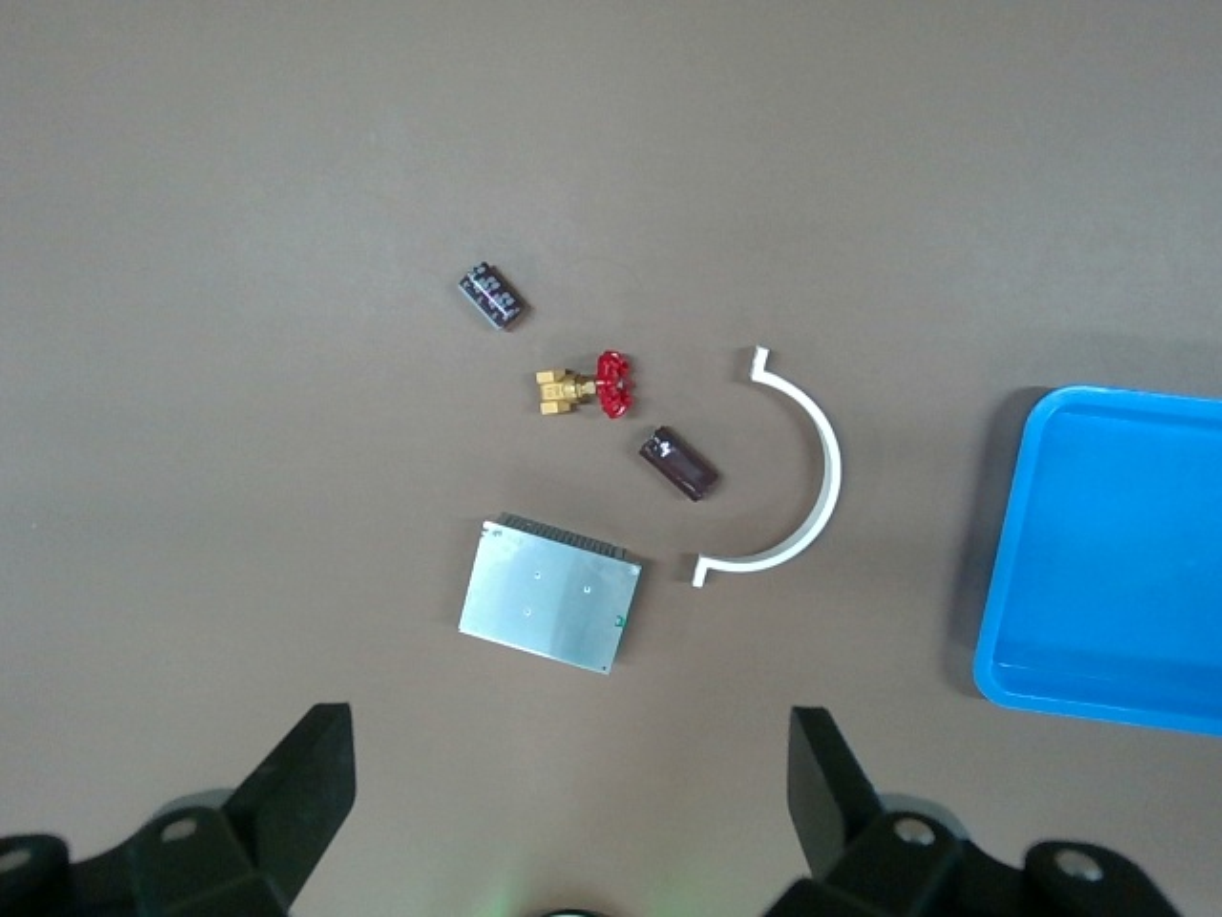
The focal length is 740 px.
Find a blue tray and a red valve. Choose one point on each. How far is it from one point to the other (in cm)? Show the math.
Blue tray: pixel (1100, 629), depth ≈ 60.8 cm
Red valve: pixel (613, 381), depth ≈ 55.9 cm
Difference across the image ≈ 45.0 cm
Depth difference = 60.8 - 55.9 = 4.9 cm
Total distance = √(difference across the image² + depth difference²) = √(45.0² + 4.9²) = 45.3 cm
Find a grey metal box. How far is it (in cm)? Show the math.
Pixel: (548, 593)
Edge pixels: (474, 569), (626, 614)
Size in the image = √((626 - 474)² + (614 - 569)²) = 159 px
Real size ≈ 12.8 cm
Depth = focal length × real size / size in the image = 740 × 12.8 / 159 = 59.6 cm
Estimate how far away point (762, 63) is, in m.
0.549
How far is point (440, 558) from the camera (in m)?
0.637
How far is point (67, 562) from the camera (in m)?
0.661
